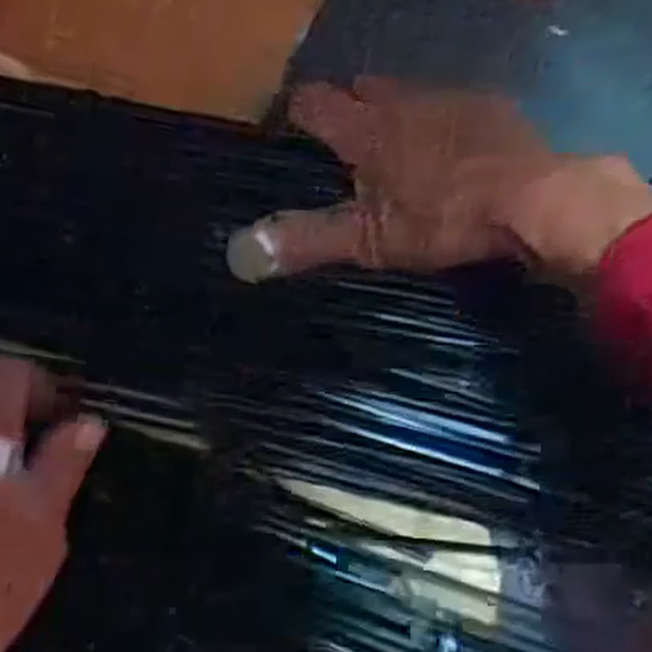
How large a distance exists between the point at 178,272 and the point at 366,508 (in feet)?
0.479

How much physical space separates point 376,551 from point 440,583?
33 mm

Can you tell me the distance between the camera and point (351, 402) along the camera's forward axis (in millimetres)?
455

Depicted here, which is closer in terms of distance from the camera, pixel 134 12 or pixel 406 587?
pixel 406 587

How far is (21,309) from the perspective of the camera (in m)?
0.443

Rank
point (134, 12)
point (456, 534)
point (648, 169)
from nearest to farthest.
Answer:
point (456, 534) < point (648, 169) < point (134, 12)

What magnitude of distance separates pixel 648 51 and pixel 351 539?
0.304m

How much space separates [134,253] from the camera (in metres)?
0.449

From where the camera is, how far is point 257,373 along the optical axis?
0.460 metres

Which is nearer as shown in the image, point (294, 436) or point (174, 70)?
point (294, 436)

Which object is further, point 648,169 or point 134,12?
point 134,12

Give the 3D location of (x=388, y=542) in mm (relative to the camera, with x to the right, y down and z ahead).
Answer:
(30, 103, 438)

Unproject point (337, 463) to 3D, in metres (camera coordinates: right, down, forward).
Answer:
(0.006, 0.067, 0.451)

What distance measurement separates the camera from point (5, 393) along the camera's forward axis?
35.4 cm

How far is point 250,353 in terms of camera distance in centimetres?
46.0

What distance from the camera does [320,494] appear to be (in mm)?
447

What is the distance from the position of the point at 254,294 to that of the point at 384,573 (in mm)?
148

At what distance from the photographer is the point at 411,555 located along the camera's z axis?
0.428m

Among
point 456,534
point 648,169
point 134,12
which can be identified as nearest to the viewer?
point 456,534

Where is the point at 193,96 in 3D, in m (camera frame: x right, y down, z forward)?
(-0.077, -0.133, 0.540)

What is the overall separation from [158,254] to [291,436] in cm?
11.0

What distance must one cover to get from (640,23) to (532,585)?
11.90 inches

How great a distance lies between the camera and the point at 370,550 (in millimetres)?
441
